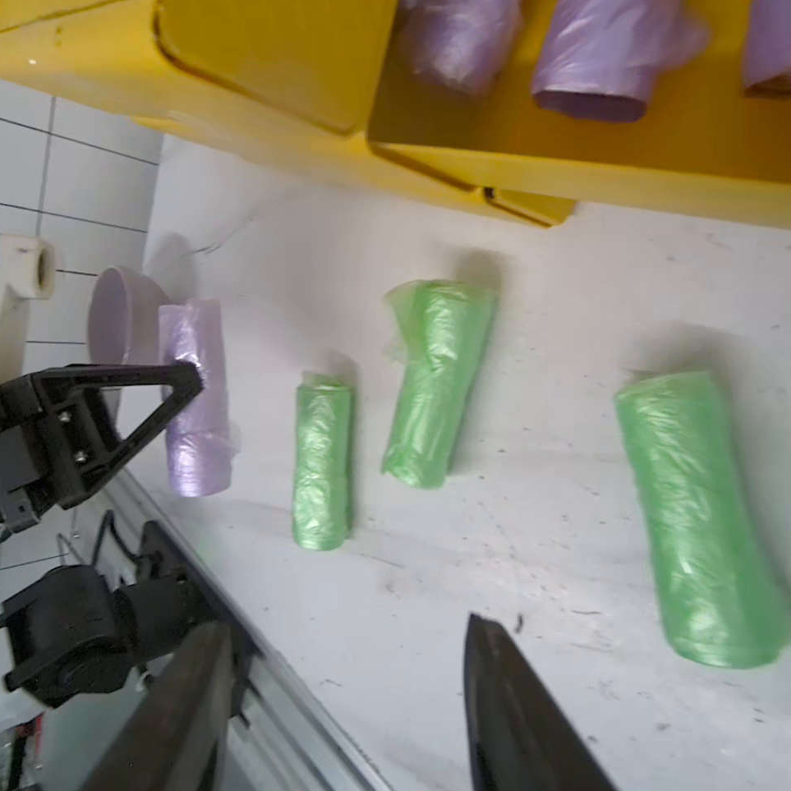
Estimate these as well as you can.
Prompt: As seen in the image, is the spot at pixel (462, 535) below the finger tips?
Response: No.

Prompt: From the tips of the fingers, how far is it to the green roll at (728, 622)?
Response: Approximately 0.182 m.

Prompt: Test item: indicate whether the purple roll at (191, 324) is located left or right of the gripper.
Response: Left.

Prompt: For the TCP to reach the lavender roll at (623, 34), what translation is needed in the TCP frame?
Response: Right 0.082 m, up 0.091 m and forward 0.125 m.

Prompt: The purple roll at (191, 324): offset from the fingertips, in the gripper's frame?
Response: Left 0.092 m, down 0.048 m and forward 0.228 m.

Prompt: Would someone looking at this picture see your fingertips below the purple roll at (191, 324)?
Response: Yes.

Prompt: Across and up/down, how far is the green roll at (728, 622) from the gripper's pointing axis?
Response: Right 0.140 m and down 0.089 m.

